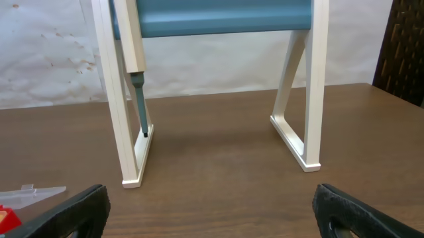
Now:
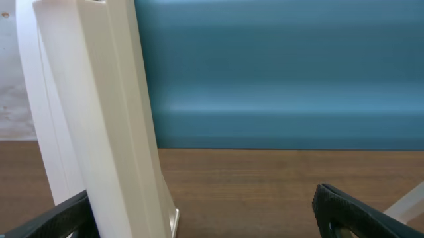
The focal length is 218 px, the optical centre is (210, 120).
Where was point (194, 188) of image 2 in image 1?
[165, 118]
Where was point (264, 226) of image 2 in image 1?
[210, 129]
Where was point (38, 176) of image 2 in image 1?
[48, 122]
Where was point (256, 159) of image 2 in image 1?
[208, 102]
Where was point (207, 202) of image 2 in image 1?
[174, 123]
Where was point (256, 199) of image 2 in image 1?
[206, 119]
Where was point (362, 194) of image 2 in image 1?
[272, 111]
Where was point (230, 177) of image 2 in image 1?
[189, 111]
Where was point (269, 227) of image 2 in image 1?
[213, 129]
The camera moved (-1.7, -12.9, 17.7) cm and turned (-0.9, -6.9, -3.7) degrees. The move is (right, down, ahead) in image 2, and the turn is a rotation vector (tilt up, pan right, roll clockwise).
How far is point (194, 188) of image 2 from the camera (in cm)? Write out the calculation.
Match in image 1: (165, 118)
Lens distortion: small
With the camera's turn undone = (165, 118) rotated by (0.9, 6.9, 3.7) degrees = (192, 113)
Disparity in y = 113 - 188 = -75 px
Pixels from centre = 113 - 120 = -7 px
Depth = (focal length * move down - pixels from centre * move ahead) / disparity = (218 * (-12.9) - (-7) * 17.7) / (-75) = (-2812.2 - (-123.9)) / (-75) = -2688.3 / (-75) = 35.8 cm
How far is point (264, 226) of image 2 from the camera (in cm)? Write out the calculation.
Match in image 1: (210, 129)
Lens distortion: small
With the camera's turn undone = (210, 129) rotated by (0.9, 6.9, 3.7) degrees = (236, 126)
Disparity in y = 126 - 226 = -100 px
Pixels from centre = 126 - 120 = 6 px
Depth = (focal length * move down - pixels from centre * move ahead) / disparity = (218 * (-12.9) - 6 * 17.7) / (-100) = (-2812.2 - 106.2) / (-100) = -2918.4 / (-100) = 29.2 cm
